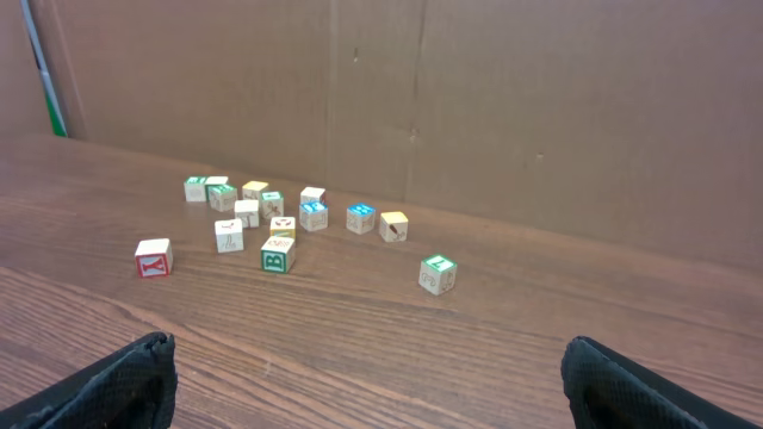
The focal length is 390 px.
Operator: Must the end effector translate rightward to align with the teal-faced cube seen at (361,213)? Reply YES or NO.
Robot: NO
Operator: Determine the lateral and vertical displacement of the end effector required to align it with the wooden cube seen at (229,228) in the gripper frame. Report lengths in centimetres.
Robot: left: 18.4 and down: 14.2
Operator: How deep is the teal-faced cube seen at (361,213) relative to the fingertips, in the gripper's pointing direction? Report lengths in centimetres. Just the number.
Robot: 41.1
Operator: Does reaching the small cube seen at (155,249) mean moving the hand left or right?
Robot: left
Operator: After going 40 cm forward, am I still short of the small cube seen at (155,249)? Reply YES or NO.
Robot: NO
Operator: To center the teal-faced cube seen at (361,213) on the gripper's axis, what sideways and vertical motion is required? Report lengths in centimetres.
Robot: left: 2.5 and down: 15.0
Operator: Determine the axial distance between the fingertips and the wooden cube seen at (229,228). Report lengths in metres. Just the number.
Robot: 0.349
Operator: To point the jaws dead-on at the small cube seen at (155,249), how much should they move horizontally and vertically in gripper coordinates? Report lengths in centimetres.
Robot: left: 24.3 and down: 13.8
